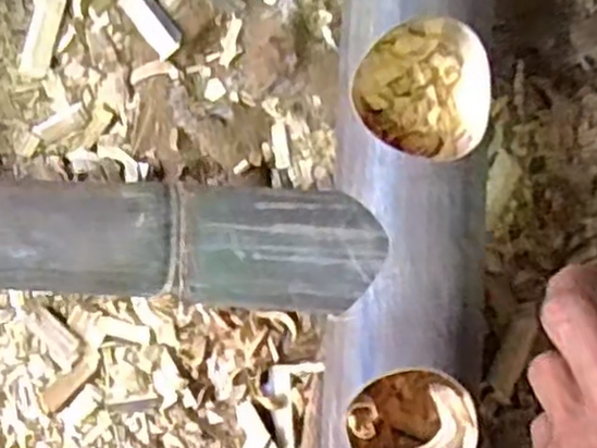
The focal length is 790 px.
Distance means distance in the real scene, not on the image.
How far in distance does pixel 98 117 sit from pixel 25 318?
13.5 cm

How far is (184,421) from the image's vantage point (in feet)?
1.56

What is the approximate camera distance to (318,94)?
51.0 cm

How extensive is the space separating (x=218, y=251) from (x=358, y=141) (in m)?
0.10

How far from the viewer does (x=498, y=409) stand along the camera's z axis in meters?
0.50

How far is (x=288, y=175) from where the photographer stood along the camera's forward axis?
0.50 metres

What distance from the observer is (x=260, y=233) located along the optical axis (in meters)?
0.42

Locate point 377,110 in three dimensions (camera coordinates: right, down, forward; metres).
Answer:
(0.042, -0.068, 0.498)

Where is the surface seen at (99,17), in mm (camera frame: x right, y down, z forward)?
(-127, -133, 490)

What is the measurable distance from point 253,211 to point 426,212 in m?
0.09

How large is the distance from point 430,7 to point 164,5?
15.8 cm

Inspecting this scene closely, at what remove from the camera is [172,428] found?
18.69 inches

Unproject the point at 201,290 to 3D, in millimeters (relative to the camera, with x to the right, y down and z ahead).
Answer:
(-54, 36, 431)

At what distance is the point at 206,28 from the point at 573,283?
257 millimetres

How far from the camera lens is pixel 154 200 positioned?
425mm

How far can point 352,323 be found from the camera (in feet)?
1.46

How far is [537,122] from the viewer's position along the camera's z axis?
0.53m

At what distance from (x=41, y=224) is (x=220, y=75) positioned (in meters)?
0.16
